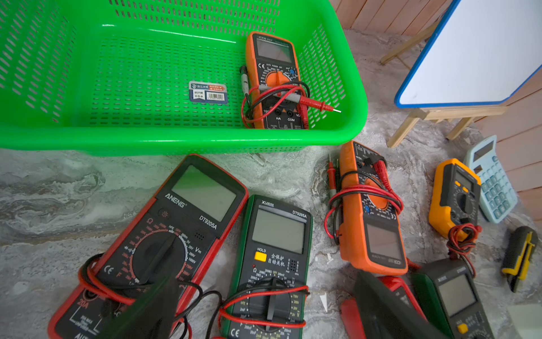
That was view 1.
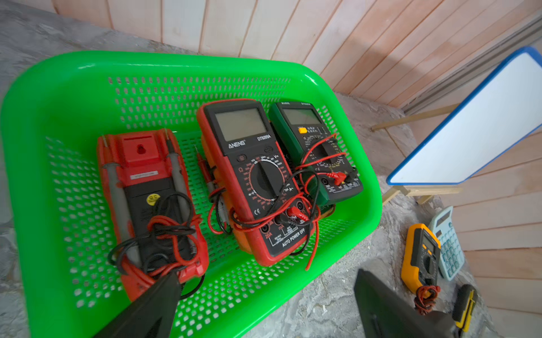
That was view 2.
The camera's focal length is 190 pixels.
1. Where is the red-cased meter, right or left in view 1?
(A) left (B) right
B
